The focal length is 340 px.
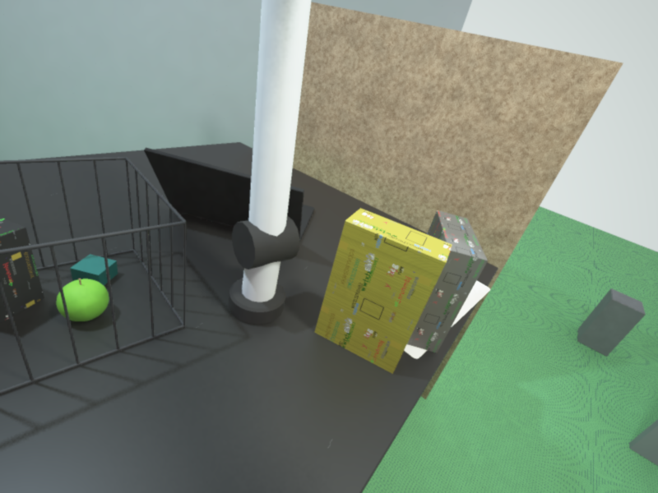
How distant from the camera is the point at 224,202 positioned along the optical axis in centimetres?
74.7

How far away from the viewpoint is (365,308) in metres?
0.52

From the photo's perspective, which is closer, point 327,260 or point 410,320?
point 410,320

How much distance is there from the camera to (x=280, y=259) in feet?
1.76

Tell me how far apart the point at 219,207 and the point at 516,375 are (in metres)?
1.65

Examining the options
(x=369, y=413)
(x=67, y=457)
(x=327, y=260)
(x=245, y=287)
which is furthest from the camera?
(x=327, y=260)

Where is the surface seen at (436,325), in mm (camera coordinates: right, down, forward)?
(185, 137, 585)

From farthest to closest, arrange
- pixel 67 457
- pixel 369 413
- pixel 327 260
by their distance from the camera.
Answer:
pixel 327 260, pixel 369 413, pixel 67 457

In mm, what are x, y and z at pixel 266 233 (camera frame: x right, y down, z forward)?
(-94, -19, 507)

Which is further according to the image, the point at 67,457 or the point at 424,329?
the point at 424,329

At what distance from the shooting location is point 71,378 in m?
0.43

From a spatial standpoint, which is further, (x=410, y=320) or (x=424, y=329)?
(x=424, y=329)

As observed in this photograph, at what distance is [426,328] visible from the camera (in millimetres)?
591

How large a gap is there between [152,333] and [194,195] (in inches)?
13.77

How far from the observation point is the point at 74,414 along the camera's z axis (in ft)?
1.30

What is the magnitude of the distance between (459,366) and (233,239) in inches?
58.34

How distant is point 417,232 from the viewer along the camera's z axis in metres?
0.50

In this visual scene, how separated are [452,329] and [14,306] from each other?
731 mm

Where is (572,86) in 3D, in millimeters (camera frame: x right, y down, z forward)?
(619, -406, 861)

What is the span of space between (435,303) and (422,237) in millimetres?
139

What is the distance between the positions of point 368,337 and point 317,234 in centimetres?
40.5

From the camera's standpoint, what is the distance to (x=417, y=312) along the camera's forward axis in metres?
0.49

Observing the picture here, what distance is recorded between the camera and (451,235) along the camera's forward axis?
56.1cm
